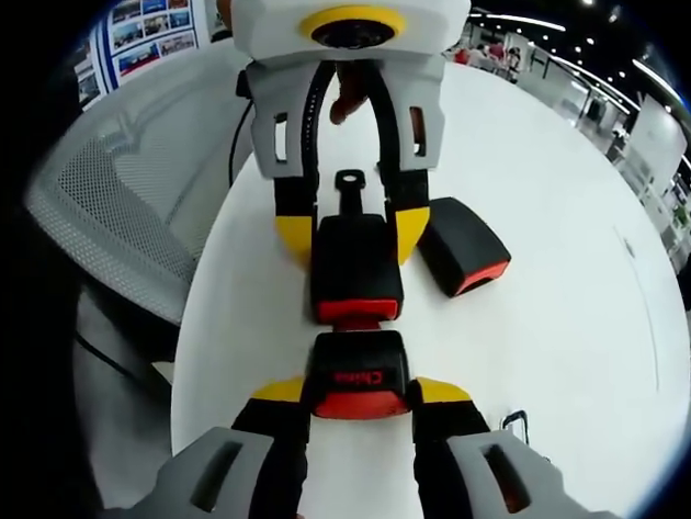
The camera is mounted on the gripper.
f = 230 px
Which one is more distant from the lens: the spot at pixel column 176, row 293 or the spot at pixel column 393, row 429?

The spot at pixel column 176, row 293

